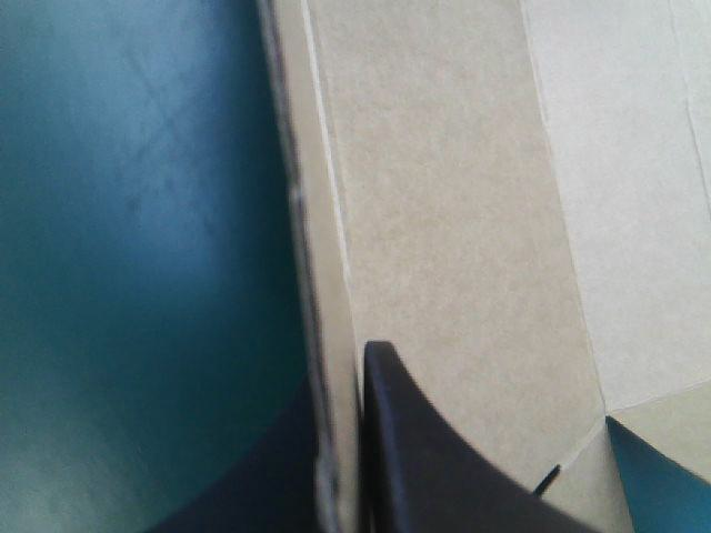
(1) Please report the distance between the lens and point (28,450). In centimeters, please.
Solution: 23.0 centimeters
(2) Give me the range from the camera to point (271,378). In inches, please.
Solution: 9.9 inches
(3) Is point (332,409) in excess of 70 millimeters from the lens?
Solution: yes
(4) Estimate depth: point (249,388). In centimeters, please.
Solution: 25.0 centimeters
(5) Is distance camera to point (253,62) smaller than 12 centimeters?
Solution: no
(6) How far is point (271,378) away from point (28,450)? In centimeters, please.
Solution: 10.2 centimeters
